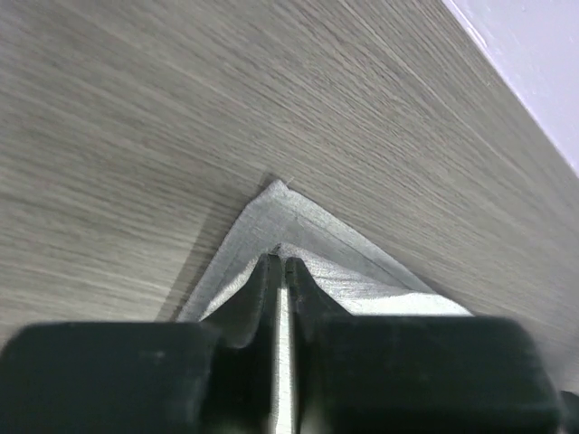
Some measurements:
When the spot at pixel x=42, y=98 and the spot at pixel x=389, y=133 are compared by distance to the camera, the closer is the spot at pixel x=42, y=98.
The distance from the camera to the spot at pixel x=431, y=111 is 22.5cm.
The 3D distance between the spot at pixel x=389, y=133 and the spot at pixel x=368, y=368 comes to 20.1cm.
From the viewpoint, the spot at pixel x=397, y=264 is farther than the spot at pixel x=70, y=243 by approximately 10.2cm.
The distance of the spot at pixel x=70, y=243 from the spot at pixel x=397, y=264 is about 19.8cm.
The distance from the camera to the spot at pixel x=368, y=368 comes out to 3.1cm.
